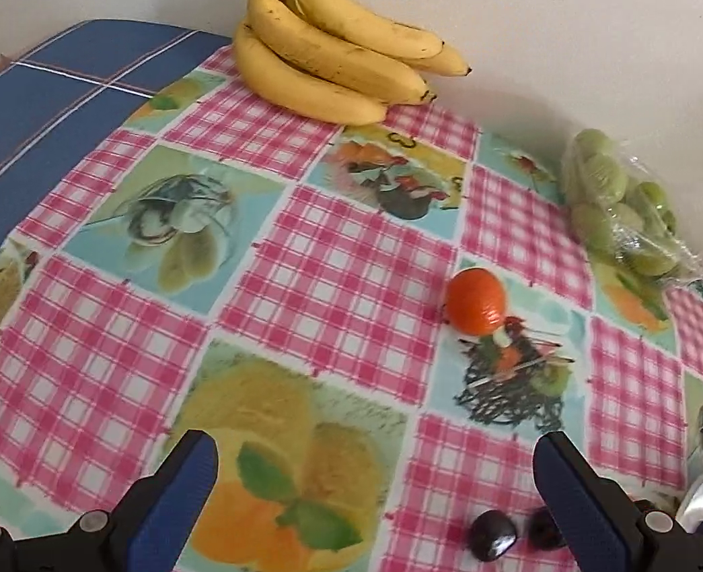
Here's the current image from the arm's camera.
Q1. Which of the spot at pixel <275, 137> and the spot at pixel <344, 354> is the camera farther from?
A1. The spot at pixel <275, 137>.

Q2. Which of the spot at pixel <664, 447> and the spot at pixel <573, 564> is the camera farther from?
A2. The spot at pixel <664, 447>.

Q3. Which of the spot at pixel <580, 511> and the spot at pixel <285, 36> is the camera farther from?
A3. The spot at pixel <285, 36>.

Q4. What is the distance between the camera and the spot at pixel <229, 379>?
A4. 0.202 metres.

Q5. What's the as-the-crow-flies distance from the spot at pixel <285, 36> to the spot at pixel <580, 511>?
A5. 0.369 metres.

